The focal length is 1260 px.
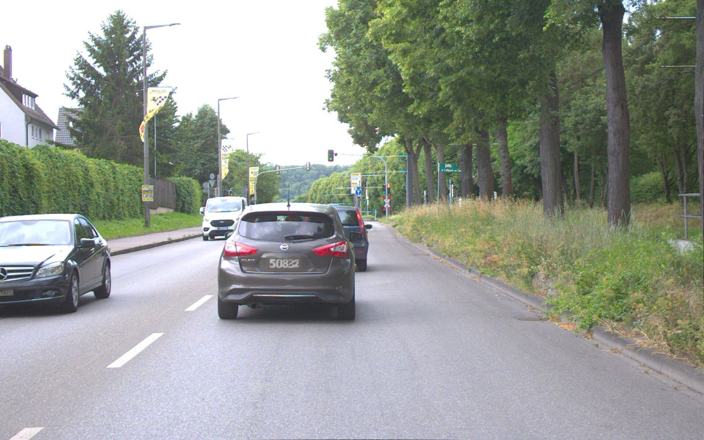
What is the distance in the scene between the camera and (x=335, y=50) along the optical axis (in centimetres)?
5149

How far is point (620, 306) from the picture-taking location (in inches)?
580

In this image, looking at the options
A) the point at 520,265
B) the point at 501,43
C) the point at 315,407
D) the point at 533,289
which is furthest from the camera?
the point at 501,43

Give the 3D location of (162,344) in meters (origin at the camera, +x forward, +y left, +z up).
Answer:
(13.57, 2.02, -1.38)

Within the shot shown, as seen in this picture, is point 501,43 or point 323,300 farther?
point 501,43

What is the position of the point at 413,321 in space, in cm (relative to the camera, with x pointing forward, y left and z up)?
(1636, -84, -137)

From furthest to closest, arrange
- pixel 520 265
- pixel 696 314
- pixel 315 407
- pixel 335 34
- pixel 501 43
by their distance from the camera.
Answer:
pixel 335 34 > pixel 501 43 > pixel 520 265 > pixel 696 314 > pixel 315 407

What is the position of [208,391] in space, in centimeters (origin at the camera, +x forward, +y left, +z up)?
(1029, 116, -143)

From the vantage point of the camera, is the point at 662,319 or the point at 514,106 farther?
the point at 514,106

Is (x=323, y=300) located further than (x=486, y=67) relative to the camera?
No

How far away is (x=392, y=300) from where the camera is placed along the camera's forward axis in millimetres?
20036

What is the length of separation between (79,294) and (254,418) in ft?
31.8

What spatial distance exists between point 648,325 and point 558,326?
2392mm

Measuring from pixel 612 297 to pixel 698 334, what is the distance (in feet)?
12.4

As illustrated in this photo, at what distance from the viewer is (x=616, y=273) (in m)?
16.2

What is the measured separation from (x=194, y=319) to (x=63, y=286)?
8.34ft

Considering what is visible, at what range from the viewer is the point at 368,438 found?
8318 millimetres

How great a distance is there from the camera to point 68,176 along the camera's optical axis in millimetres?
52866

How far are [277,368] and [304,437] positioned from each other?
3389 mm

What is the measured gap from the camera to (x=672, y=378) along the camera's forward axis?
37.1 ft

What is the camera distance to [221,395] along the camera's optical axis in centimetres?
998

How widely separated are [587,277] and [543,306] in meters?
0.82

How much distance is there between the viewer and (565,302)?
1754 cm
